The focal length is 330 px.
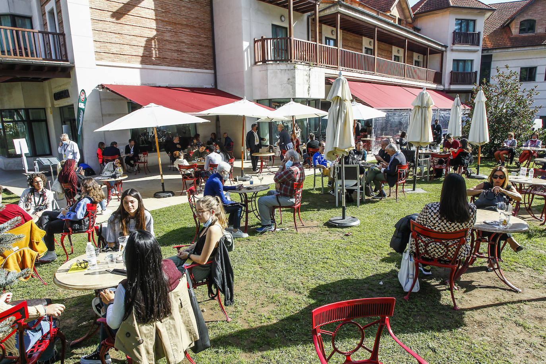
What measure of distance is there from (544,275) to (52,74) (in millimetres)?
14016

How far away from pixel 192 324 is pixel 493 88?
17.0 m

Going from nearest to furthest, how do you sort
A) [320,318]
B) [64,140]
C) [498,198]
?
[320,318] < [498,198] < [64,140]

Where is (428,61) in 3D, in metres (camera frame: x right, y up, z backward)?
(13.51, 10.44, -28.72)

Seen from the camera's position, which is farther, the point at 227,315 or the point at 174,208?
the point at 174,208

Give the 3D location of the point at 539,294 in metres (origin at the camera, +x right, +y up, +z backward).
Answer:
(3.13, -1.32, -3.89)

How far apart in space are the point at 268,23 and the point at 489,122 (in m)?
10.7

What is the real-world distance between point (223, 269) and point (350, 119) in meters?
4.25

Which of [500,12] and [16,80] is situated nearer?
[16,80]

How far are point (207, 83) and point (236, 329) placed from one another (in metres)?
13.7

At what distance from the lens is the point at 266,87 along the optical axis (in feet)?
47.2

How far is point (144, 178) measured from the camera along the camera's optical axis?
39.3 feet

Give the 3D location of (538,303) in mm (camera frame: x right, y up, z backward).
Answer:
(2979, -1359, -3715)

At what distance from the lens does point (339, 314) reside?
225cm

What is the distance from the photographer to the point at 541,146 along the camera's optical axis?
1332cm

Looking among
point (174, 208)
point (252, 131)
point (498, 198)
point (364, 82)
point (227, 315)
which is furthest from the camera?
point (364, 82)

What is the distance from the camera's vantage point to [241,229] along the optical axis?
641 centimetres

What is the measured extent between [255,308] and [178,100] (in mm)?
9733

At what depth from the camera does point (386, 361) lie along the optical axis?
2908 mm

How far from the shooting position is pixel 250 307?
3.83 meters

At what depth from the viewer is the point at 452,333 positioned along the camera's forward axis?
3248mm

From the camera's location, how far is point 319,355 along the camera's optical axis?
2.04m

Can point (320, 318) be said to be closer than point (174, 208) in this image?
Yes
